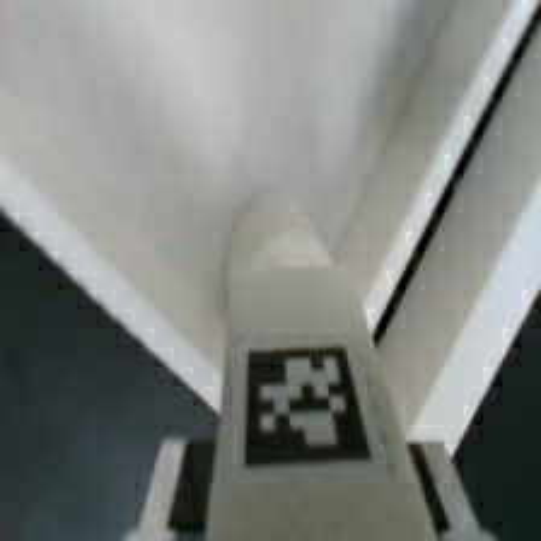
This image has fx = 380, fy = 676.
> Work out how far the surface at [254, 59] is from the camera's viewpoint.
That's 0.126m.
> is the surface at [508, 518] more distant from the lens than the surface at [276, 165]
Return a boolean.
true
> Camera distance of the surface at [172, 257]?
Estimated at 0.134m.
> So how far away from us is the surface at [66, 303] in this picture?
0.131m, roughly.
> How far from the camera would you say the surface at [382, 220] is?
Its depth is about 0.135m.
